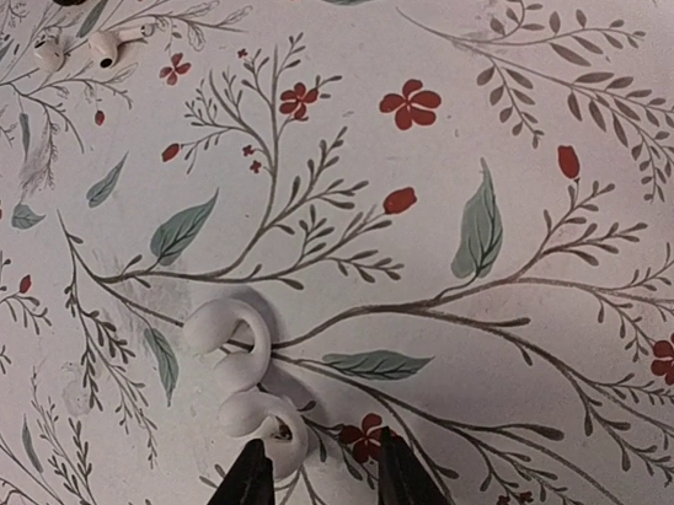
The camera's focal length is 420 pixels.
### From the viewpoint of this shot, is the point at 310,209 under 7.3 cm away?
no

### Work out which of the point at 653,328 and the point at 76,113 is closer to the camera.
the point at 653,328

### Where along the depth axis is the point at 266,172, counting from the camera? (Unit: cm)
about 12.6 cm

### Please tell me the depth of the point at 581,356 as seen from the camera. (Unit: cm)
about 9.5 cm

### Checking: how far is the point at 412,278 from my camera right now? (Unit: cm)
about 11.0 cm

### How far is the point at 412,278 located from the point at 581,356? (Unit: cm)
about 5.1 cm

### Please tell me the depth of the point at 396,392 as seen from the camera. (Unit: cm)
about 10.8 cm

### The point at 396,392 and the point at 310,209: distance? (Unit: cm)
about 5.7 cm

